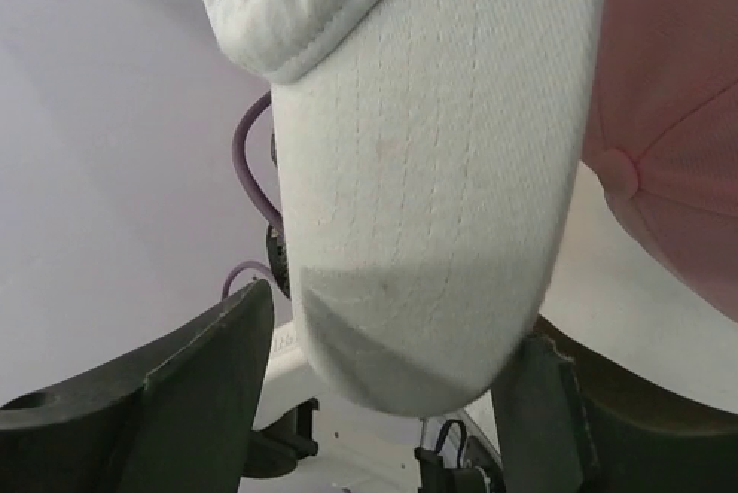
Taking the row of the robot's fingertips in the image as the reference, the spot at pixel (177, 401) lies below it.
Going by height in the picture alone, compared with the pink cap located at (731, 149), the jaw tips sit lower.
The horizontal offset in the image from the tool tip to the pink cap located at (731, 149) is 9 centimeters right.
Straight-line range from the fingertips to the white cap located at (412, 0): 8 centimeters.
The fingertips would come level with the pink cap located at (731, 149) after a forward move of 2 centimeters.
